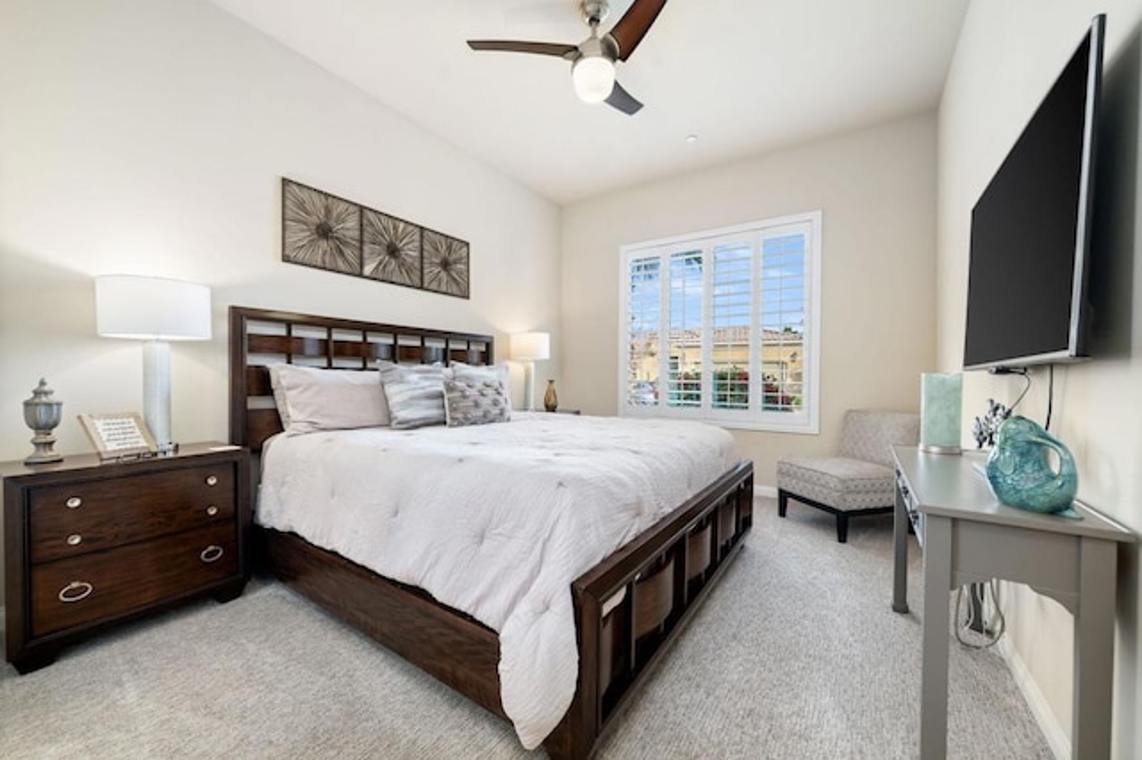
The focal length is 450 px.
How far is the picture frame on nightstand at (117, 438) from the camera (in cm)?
199.0
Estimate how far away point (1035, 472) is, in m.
1.085
